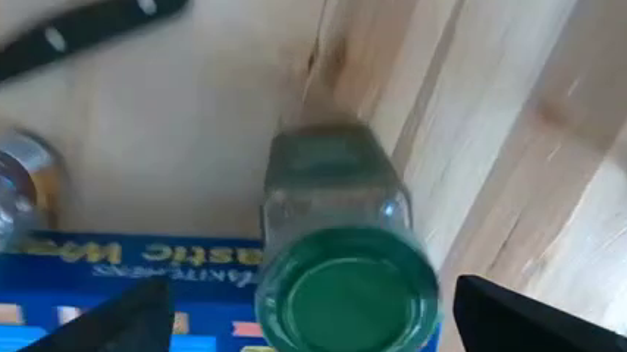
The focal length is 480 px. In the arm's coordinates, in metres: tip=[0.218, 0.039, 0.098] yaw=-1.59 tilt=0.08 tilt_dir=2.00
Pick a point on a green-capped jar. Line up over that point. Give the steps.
Green-capped jar: pixel (348, 299)
Where the gripper would land: (317, 289)
Gap right in the picture: about 0.007 m
Gap up in the picture: about -0.003 m
Picture right, in the arm's axes = (cos(yaw), sin(yaw)) = (cos(-1.59), sin(-1.59)) = (-0.019, -1.000)
Picture up, in the arm's axes = (-sin(yaw), cos(yaw)) = (1.000, -0.019)
Move = gap right * picture right + gap up * picture up = 0.007 * (-0.019, -1.000) + (-0.003) * (1.000, -0.019) = (-0.003, -0.007) m
Goal = tip + move = (0.218, 0.039) + (-0.003, -0.007) = (0.215, 0.032) m
Distance to move = sqrt((-0.003)^2 + (-0.007)^2) = 0.008 m
Lined up before moving (within 0.02 m)? 0.008 < 0.02, so yes
